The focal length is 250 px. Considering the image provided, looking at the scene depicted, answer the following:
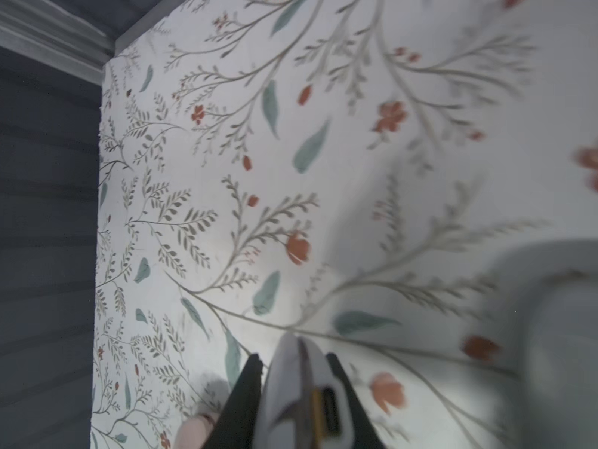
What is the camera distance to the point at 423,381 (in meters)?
0.105

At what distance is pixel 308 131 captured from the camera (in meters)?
0.136

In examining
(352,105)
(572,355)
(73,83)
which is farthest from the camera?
(73,83)

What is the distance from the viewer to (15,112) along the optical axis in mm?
279

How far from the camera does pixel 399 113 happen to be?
0.112 metres

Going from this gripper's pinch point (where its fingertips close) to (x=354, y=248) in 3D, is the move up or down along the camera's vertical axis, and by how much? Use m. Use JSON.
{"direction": "up", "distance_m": 0.040}

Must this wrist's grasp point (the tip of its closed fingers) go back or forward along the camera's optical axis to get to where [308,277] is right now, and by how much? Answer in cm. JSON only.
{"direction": "forward", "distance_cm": 4.0}

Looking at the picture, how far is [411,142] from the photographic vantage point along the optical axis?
0.109 meters

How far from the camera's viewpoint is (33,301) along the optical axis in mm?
298

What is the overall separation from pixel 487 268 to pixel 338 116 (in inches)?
3.49

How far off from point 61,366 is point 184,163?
33.8 centimetres

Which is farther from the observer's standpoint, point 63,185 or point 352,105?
point 63,185

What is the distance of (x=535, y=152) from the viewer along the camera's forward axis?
8.8 cm

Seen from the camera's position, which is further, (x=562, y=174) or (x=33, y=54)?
(x=33, y=54)

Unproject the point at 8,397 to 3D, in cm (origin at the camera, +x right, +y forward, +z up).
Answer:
(-34.1, 28.3, -18.9)

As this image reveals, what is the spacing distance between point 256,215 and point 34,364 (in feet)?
1.229

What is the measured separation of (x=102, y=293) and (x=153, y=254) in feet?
0.397

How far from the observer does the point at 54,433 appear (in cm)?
31.9

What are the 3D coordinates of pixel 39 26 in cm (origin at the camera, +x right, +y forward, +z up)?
(-29.3, 27.3, 20.8)

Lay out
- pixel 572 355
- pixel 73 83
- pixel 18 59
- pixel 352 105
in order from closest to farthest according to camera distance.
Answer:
1. pixel 572 355
2. pixel 352 105
3. pixel 18 59
4. pixel 73 83

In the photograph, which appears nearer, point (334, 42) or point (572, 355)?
point (572, 355)

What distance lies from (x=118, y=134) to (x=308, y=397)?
307mm

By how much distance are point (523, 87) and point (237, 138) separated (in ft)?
0.462

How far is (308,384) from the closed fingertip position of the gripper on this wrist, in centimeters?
3.4

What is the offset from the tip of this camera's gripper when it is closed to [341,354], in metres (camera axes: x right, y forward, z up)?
(0.024, 0.029, -0.009)

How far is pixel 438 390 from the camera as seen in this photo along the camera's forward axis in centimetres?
10.2

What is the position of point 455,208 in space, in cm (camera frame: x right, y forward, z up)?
(6.1, 10.0, 0.6)
